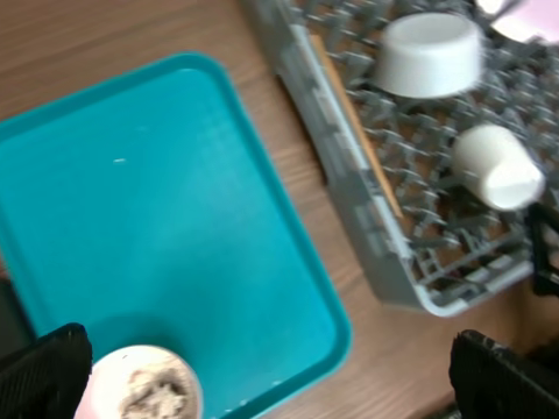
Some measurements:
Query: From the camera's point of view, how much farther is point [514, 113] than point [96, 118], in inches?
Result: Approx. 2.8 inches
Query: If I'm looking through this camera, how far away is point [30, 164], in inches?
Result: Approx. 16.3 inches
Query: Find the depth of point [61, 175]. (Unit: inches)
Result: Approx. 16.4 inches
